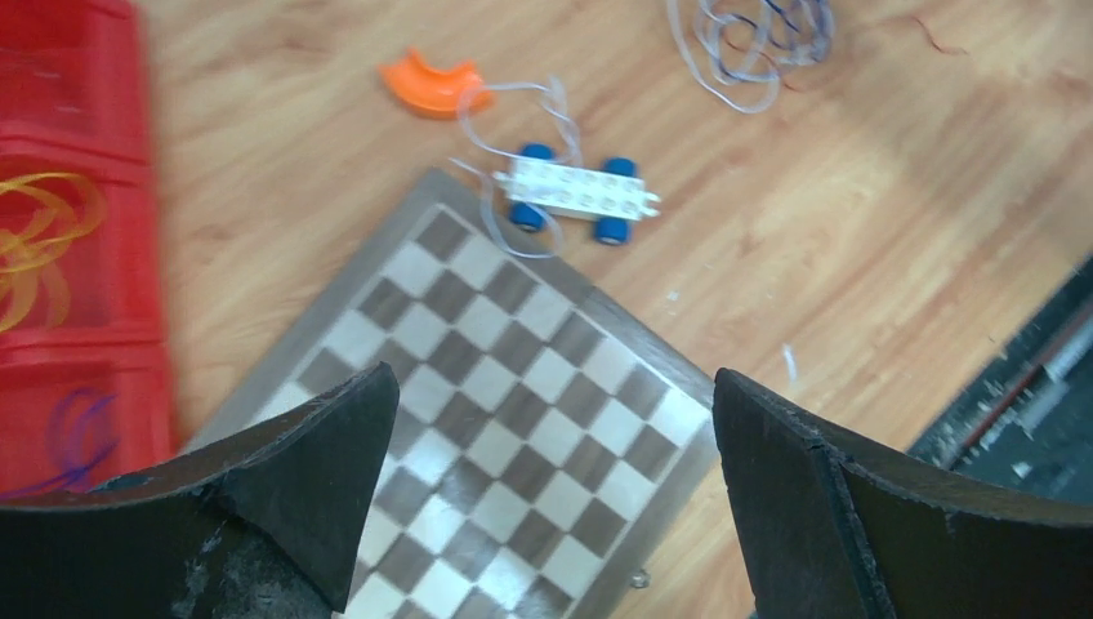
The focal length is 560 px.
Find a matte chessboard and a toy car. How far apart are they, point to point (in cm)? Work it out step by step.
Matte chessboard: pixel (548, 461), depth: about 37.7 cm
Toy car: pixel (605, 196), depth: about 40.5 cm
Difference in the image plane: about 18.9 cm
Depth difference = 40.5 - 37.7 = 2.8 cm
Total distance = sqrt(difference in the image plane^2 + depth difference^2) = sqrt(18.9^2 + 2.8^2) = 19.1 cm
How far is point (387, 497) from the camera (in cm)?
36.2
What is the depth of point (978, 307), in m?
0.459
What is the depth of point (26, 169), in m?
0.331
